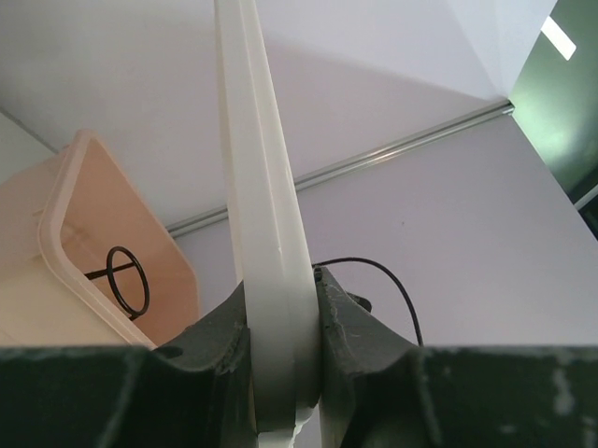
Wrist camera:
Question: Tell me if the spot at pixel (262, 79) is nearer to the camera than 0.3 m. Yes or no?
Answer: yes

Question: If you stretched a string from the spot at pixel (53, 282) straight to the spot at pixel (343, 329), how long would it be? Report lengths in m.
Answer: 0.322 m

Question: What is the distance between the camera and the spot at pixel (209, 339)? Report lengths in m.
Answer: 0.077 m

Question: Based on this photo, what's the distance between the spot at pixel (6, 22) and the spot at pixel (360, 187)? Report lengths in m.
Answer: 0.758 m

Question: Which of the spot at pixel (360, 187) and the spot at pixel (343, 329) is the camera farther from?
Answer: the spot at pixel (360, 187)

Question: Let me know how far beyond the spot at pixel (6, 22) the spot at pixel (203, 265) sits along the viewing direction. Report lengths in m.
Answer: 0.538 m

